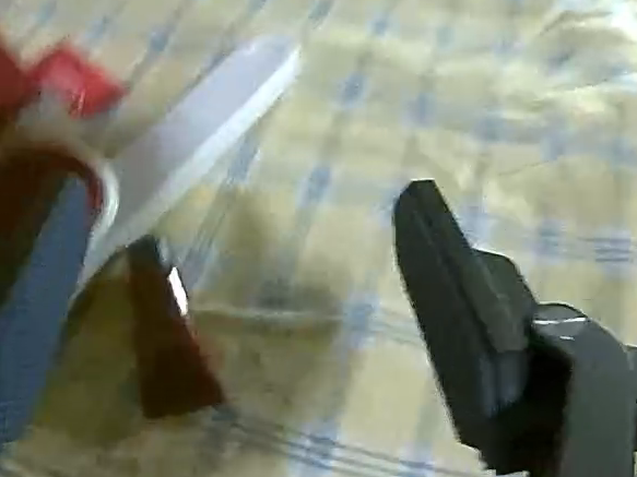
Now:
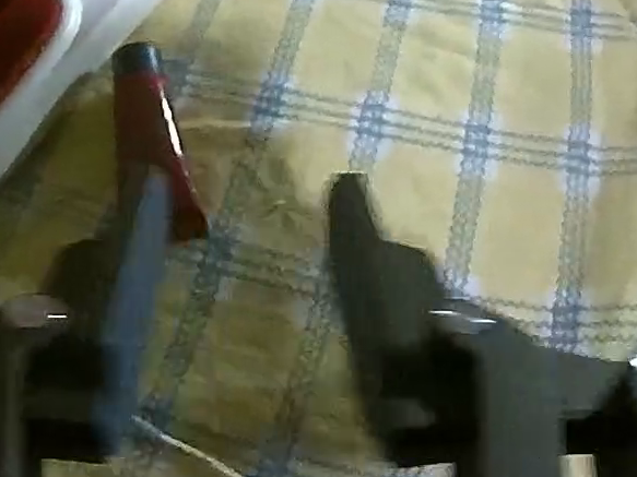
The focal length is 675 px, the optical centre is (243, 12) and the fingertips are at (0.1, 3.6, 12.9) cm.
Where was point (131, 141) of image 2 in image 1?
[155, 321]
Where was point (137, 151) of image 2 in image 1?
[159, 330]
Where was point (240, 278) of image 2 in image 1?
[243, 442]
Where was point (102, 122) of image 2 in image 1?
[122, 304]
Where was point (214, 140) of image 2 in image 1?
[226, 324]
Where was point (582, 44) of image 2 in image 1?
[545, 260]
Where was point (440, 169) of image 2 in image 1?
[414, 366]
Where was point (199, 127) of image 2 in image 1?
[213, 311]
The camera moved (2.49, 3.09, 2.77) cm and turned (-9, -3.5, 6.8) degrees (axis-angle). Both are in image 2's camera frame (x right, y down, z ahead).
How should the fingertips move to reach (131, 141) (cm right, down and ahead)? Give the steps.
Match in image 1: (155, 321)
Lens distortion: large, but it mostly cancels out here
With the camera's turn undone = (155, 321) rotated by (9, 3.5, -6.8) degrees = (229, 205)
Parallax in x = 229 - 131 = 98 px
Pixels from centre = 229 - 243 = -14 px
Depth = (focal length * move right - pixels from centre * move ahead) / parallax = (675 * 2.49 - (-14) * 2.77) / 98 = (1680.75 - (-38.78)) / 98 = 1719.53 / 98 = 17.5 cm
Right of the camera: about -3.0 cm
Down from the camera: about 3.5 cm
From the fingertips = (right, down, depth) - fingertips = (-3.0, 3.5, 17.5) - (0.1, 3.6, 12.9) = (-3.1, -0.1, 4.6) cm
Between the fingers? no
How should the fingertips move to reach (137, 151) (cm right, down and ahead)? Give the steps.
Match in image 1: (159, 330)
Lens distortion: large, but it mostly cancels out here
With the camera's turn undone = (159, 330) rotated by (9, 3.5, -6.8) degrees = (234, 212)
Parallax in x = 234 - 137 = 97 px
Pixels from centre = 234 - 243 = -9 px
Depth = (focal length * move right - pixels from centre * move ahead) / parallax = (675 * 2.49 - (-9) * 2.77) / 97 = (1680.75 - (-24.93)) / 97 = 1705.68 / 97 = 17.6 cm
Right of the camera = (x - centre x) * depth / focal length = (137 - 243) * 17.6 / 675 = -2.8 cm
Down from the camera = (y - centre y) * depth / focal length = (151 - 12) * 17.6 / 675 = 3.6 cm
From the fingertips = (right, down, depth) - fingertips = (-2.8, 3.6, 17.6) - (0.1, 3.6, 12.9) = (-2.9, 0.0, 4.7) cm
Between the fingers? no
